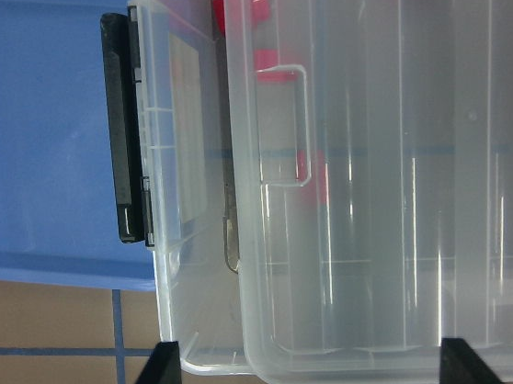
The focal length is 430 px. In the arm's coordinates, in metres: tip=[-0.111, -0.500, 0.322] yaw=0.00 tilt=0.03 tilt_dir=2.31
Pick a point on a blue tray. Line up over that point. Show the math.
Blue tray: pixel (46, 203)
Spot straight below the gripper: (294, 220)
Offset right in the picture ≈ -0.284 m
Offset up in the picture ≈ 0.024 m
Picture right, in the arm's axes = (cos(yaw), sin(yaw)) = (cos(0.00), sin(0.00)) = (1.000, 0.000)
Picture up, in the arm's axes = (-sin(yaw), cos(yaw)) = (0.000, 1.000)
Move = offset right × picture right + offset up × picture up = -0.284 × (1.000, 0.000) + 0.024 × (0.000, 1.000) = (-0.284, 0.024) m
Goal = tip + move = (-0.111, -0.500) + (-0.284, 0.024) = (-0.395, -0.476) m
Distance to move = √((-0.284)² + 0.024²) = 0.285 m
Lined up before the move (within 0.02 m)? 0.285 ≥ 0.02, so no
